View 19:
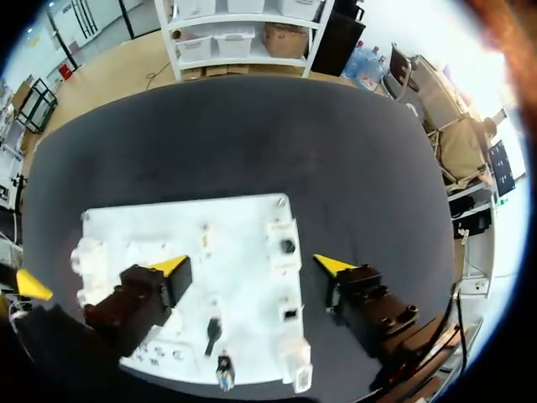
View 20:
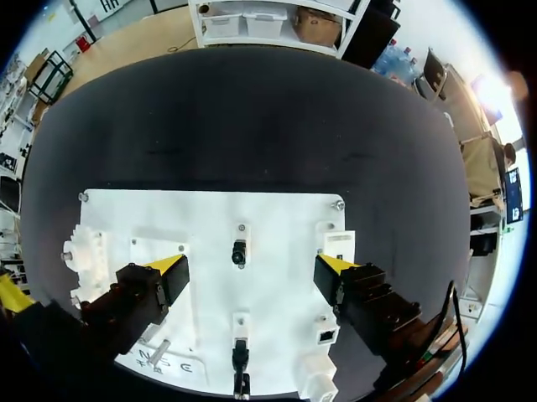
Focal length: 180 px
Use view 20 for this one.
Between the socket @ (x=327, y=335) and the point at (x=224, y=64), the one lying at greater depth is the point at (x=224, y=64).
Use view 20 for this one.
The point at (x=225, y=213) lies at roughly 14.5cm from the camera.
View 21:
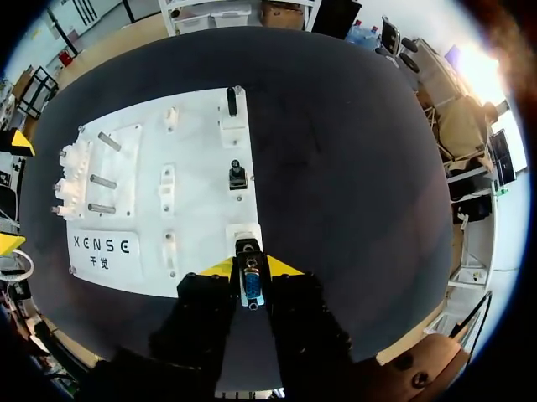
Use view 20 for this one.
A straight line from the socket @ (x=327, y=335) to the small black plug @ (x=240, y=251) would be 11.7cm long.
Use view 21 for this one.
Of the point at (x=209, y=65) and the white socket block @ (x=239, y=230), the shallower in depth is the white socket block @ (x=239, y=230).
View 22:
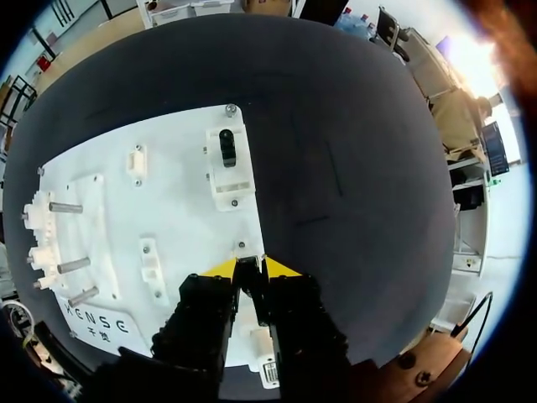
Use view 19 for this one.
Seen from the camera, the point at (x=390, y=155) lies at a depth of 24.4cm.
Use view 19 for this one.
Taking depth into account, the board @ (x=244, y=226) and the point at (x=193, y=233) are 5.7cm apart.
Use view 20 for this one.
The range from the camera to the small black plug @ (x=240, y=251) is 10.6cm.
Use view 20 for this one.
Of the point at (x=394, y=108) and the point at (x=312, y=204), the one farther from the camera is the point at (x=394, y=108).
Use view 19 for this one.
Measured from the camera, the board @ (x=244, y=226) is 18.8cm away.
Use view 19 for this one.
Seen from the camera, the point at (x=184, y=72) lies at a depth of 109.0cm.
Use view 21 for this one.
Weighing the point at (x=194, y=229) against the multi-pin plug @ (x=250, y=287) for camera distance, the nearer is the multi-pin plug @ (x=250, y=287).
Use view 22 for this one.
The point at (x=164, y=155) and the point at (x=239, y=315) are 14.5cm apart.
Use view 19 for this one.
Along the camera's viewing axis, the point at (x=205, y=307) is 16.0cm out.
